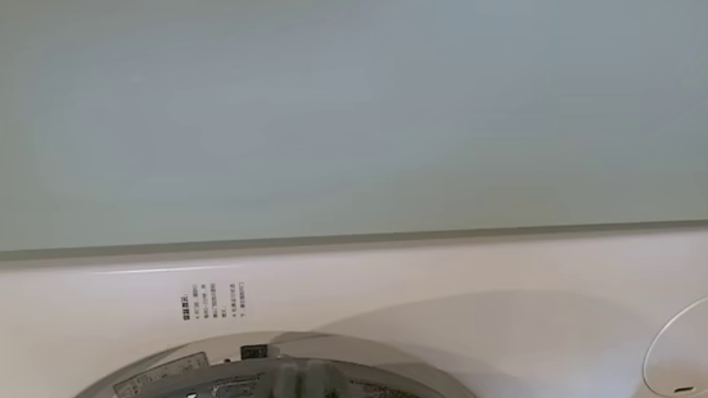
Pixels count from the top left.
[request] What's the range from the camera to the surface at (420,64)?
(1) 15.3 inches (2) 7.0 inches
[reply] (1)
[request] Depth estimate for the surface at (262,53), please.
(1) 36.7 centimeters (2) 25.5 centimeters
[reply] (1)
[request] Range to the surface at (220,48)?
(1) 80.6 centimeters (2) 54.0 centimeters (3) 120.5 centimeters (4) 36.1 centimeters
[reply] (4)
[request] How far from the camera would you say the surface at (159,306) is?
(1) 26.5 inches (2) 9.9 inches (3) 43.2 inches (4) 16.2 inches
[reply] (4)
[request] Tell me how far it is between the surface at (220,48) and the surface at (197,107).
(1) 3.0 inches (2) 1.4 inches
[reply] (2)
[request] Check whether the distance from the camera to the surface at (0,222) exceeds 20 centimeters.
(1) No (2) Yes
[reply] (2)
